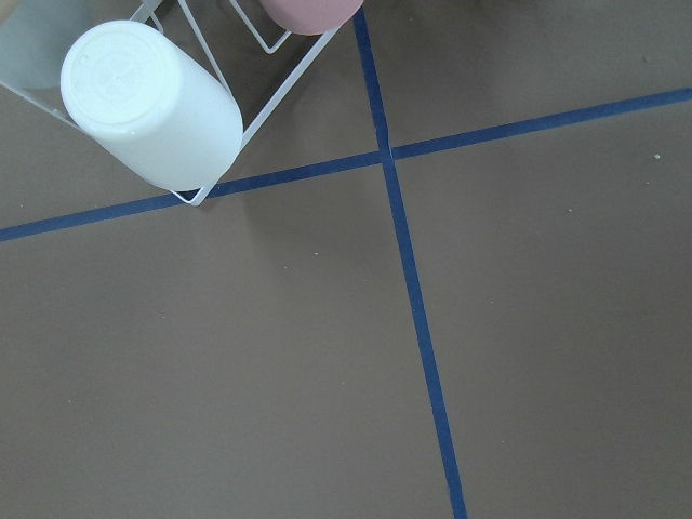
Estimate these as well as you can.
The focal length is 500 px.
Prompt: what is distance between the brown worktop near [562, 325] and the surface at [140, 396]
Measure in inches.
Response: around 12.8 in

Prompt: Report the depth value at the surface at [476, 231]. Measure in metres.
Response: around 0.380 m

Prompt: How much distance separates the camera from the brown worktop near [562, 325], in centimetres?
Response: around 37.3 cm

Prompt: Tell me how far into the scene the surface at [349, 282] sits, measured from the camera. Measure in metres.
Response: around 0.383 m

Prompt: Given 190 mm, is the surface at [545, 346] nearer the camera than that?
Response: no

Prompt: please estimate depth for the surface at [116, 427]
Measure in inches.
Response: around 15.2 in

